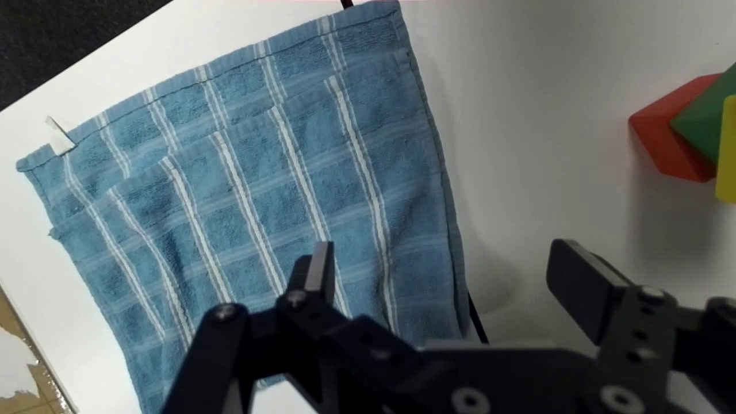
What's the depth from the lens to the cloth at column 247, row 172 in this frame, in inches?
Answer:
about 13.7 inches
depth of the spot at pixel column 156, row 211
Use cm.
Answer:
about 37.6 centimeters
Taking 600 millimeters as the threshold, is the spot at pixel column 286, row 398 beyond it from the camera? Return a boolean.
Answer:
false
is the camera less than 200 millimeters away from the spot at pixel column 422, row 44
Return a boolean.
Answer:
false
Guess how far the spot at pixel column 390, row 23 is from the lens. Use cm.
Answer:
about 29.8 centimeters
